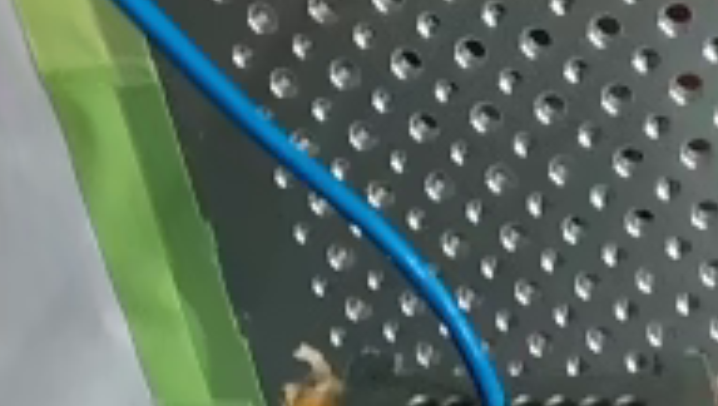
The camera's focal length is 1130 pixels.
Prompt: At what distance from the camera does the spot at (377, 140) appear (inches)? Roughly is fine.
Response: 14

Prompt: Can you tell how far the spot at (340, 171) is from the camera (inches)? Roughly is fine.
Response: 14

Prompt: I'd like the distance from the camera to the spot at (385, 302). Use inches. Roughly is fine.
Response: 15

